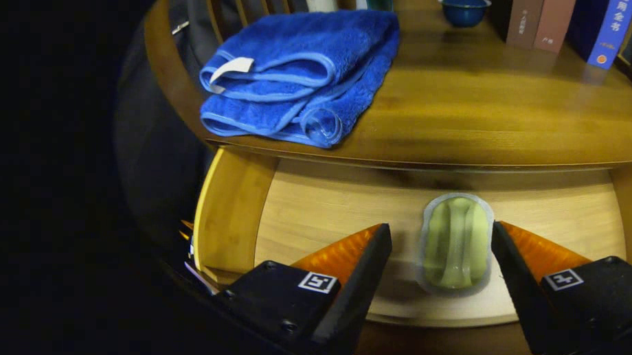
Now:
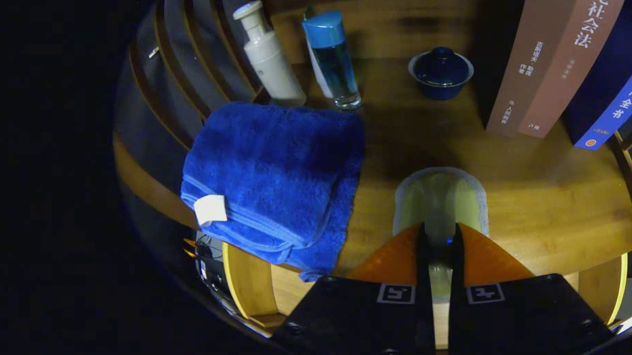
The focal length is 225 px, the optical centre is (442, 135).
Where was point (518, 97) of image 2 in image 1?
[529, 7]
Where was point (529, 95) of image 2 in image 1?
[538, 5]
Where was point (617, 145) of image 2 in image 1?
[626, 67]
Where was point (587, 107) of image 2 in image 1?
[589, 28]
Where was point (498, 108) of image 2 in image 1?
[513, 22]
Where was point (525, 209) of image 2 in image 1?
[554, 93]
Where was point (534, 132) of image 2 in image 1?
[549, 46]
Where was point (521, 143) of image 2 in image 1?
[540, 56]
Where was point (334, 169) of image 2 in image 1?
[377, 35]
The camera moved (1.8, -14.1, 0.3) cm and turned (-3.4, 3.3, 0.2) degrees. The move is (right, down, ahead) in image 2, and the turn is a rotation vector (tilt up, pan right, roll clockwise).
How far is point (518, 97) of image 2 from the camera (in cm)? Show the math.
Same point in image 1: (529, 7)
Lens distortion: too large to triangulate
Estimated depth ≈ 20.3 cm
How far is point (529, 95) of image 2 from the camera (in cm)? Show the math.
Same point in image 1: (538, 5)
Lens distortion: too large to triangulate
Estimated depth ≈ 19.7 cm
